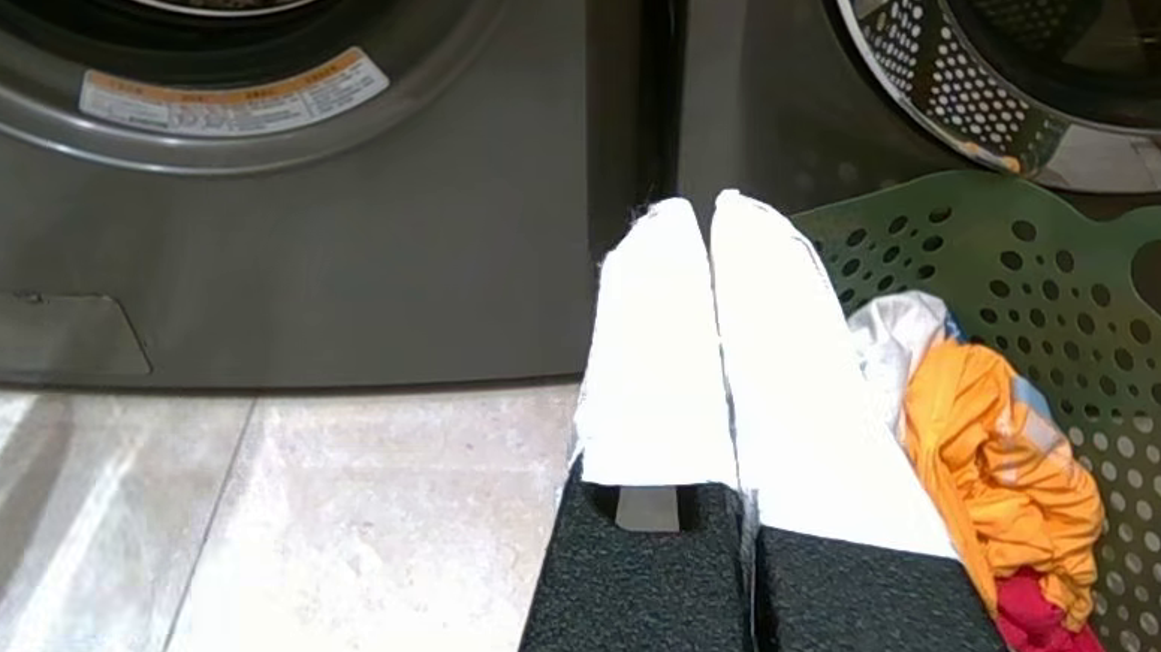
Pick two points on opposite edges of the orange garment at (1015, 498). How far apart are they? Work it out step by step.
Actual size: about 26.0 cm
Edge pixels: (935, 343), (1082, 626)
Apparent size = sqrt((1082 - 935)^2 + (626 - 343)^2) = 319 px
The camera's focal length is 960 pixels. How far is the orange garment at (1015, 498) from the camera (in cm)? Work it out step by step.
Distance from the camera = focal length * actual size / apparent size = 960 * 26.0 / 319 = 78.2 cm
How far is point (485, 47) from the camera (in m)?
0.70
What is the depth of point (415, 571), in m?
0.81
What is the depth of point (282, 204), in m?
0.77
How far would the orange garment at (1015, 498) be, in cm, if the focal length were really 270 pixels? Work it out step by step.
Distance from the camera = focal length * actual size / apparent size = 270 * 26.0 / 319 = 22.0 cm
